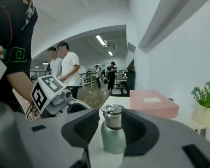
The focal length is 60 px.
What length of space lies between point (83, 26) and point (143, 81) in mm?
2095

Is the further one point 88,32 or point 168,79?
point 88,32

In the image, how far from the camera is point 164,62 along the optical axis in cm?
50.0

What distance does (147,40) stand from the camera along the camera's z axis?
726mm

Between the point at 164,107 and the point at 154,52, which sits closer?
the point at 164,107

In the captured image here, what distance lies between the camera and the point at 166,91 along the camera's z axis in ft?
1.615

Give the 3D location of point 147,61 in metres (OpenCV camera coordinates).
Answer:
(0.782, -0.404, 0.970)

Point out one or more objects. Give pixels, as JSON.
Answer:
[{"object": "steel lid", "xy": [112, 116]}]

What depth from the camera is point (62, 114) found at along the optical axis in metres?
0.130

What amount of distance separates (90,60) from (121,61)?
2.494 metres

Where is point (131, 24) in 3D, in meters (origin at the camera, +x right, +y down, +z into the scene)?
(0.563, -1.272, 0.962)

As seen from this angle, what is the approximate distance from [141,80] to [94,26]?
176.2cm

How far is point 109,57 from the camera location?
4542 mm

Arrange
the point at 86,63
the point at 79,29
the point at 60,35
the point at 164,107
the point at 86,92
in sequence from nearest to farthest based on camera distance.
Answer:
the point at 164,107 → the point at 79,29 → the point at 60,35 → the point at 86,92 → the point at 86,63

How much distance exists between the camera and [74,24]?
1.407 metres

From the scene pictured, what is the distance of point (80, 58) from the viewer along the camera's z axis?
15.528 feet

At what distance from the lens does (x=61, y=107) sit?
141 mm

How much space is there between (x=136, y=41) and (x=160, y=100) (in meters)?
1.217
